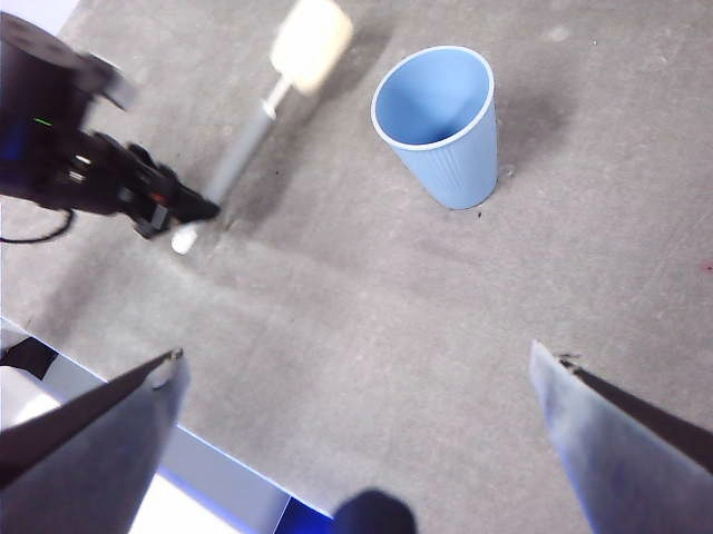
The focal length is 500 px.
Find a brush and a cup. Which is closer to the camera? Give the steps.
Brush: at (254, 125), depth ≈ 50.6 cm
Cup: at (437, 125), depth ≈ 39.9 cm
Comparison: 39.9 < 50.6
Closer to the camera: cup
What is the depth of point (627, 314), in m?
0.336
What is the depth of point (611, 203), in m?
0.368
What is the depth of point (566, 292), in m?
0.356
